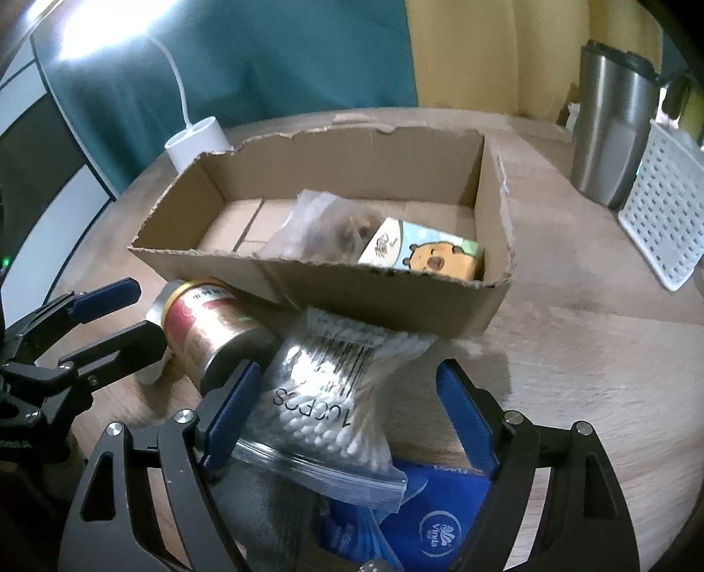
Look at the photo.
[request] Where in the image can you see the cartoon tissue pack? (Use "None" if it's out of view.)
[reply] (423, 255)
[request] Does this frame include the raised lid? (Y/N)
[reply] N
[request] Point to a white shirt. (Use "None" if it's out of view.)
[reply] None
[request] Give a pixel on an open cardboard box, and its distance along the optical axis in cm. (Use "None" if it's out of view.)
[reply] (396, 304), 12 centimetres
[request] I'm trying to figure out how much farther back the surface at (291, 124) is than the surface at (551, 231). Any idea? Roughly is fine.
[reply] About 22 centimetres further away.
